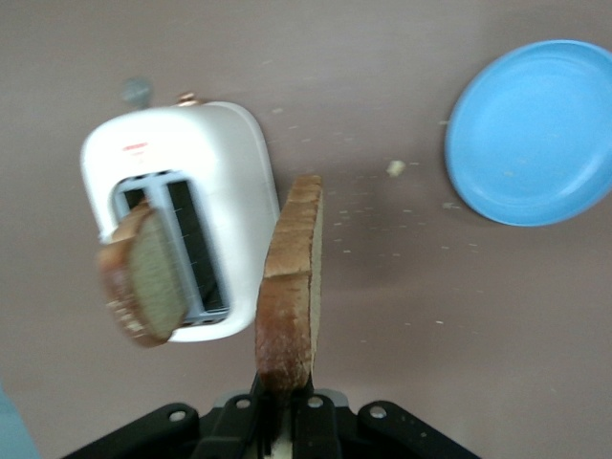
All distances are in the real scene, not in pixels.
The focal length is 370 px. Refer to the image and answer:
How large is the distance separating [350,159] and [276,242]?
0.324 m

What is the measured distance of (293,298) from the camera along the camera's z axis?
12.2 centimetres

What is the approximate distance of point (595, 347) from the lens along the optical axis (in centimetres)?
50.5

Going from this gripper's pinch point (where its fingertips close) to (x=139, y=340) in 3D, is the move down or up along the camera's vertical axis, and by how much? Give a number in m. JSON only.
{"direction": "down", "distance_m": 0.023}

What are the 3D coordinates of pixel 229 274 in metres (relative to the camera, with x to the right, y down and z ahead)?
(-0.072, 0.038, 0.337)

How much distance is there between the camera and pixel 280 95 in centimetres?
43.4

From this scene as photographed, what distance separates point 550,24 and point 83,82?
53.4cm

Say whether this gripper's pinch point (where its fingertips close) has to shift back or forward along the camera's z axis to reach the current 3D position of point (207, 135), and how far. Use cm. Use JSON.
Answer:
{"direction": "forward", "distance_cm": 14.0}

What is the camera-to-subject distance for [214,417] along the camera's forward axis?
115 mm

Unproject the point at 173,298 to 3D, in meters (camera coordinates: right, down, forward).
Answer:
(-0.124, 0.060, 0.338)

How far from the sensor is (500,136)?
16.52 inches

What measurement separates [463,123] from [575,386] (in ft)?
1.372

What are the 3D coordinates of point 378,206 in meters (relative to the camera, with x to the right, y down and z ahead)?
(0.087, -0.035, 0.468)

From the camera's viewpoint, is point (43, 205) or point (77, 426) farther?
point (77, 426)

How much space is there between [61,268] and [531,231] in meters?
0.649

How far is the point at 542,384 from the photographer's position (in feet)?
1.744

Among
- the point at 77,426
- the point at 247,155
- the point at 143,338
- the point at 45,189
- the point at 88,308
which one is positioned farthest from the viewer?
the point at 77,426

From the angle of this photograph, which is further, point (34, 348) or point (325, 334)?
point (34, 348)

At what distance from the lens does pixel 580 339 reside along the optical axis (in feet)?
1.651

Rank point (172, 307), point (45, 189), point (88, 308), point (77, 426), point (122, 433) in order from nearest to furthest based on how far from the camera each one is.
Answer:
1. point (122, 433)
2. point (172, 307)
3. point (45, 189)
4. point (88, 308)
5. point (77, 426)

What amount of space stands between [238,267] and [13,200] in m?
0.393

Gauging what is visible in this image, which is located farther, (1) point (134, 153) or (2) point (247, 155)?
(2) point (247, 155)

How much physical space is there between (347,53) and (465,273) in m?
0.312

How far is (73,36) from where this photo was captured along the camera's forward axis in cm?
43.2

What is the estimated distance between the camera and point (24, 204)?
509mm

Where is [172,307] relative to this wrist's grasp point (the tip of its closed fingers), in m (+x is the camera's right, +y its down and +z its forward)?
(-0.113, 0.004, 0.169)

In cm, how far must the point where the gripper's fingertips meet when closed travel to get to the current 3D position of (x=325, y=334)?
38.3
